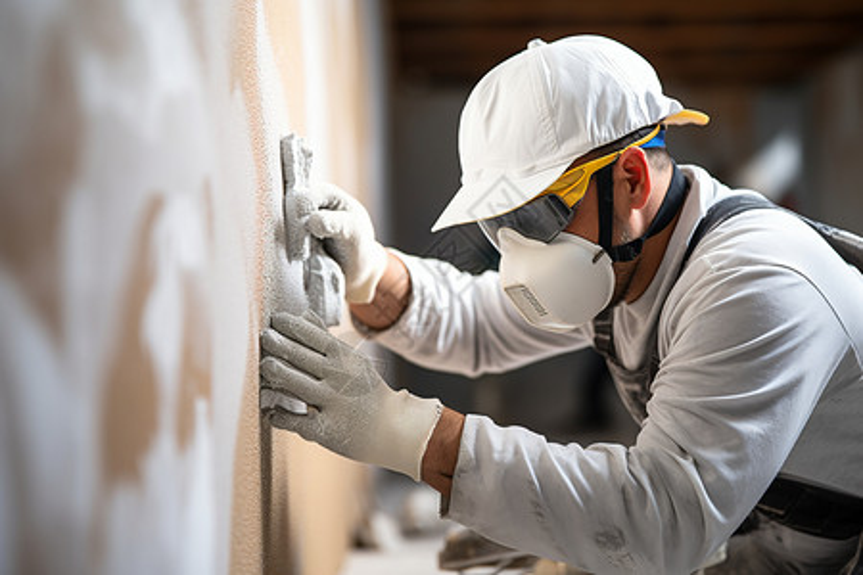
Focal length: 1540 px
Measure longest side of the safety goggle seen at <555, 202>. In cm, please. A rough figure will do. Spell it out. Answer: twenty centimetres
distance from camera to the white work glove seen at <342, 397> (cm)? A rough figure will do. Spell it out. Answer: one hundred thirty-nine centimetres
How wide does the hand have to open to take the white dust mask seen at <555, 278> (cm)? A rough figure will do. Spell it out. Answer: twelve centimetres
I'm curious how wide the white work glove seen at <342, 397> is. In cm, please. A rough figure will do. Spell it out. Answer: nine centimetres
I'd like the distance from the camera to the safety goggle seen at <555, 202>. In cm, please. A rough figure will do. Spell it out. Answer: one hundred forty-nine centimetres
